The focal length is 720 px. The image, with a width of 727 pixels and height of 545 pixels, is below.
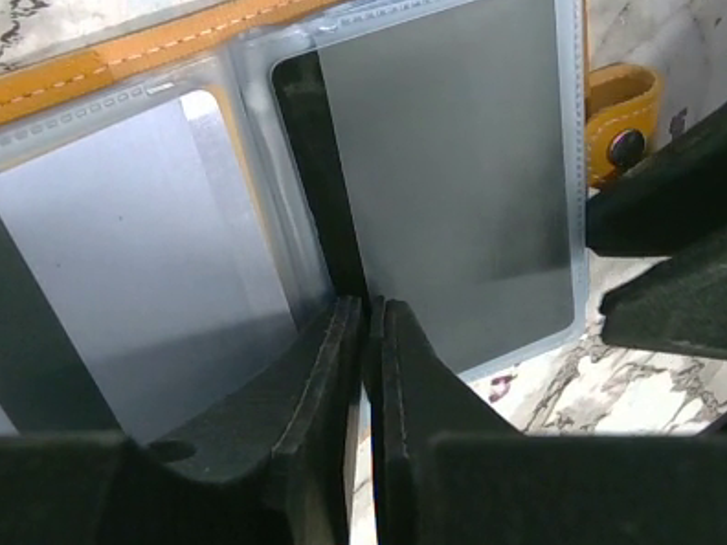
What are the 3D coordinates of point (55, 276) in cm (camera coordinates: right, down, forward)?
(-4.5, 0.0, 10.9)

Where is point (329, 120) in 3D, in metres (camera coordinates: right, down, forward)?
(-0.006, -0.027, 0.126)

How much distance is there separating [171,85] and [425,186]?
0.052 m

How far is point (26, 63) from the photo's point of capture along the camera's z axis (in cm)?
10.7

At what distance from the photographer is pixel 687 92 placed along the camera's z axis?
197 millimetres

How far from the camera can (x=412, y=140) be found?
13.4 cm

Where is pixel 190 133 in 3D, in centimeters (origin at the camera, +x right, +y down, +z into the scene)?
(-2.7, -2.2, 11.2)

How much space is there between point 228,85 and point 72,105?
2.4 centimetres

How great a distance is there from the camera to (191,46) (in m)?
0.115

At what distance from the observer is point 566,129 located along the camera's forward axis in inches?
5.70

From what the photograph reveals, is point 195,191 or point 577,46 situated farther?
point 577,46

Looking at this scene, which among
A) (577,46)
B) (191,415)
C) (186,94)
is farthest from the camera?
(577,46)

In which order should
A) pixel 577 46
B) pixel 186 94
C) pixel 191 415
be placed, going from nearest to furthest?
pixel 191 415 < pixel 186 94 < pixel 577 46

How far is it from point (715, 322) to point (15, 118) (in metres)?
0.128

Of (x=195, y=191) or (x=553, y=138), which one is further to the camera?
(x=553, y=138)

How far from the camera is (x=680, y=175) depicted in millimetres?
152

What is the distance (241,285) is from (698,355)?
0.303ft

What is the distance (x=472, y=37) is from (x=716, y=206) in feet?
0.237

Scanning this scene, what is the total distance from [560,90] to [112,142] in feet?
0.278

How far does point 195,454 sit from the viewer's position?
0.241ft

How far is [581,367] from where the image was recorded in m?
0.220

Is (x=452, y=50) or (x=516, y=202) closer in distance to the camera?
(x=452, y=50)

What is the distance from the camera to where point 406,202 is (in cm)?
14.0
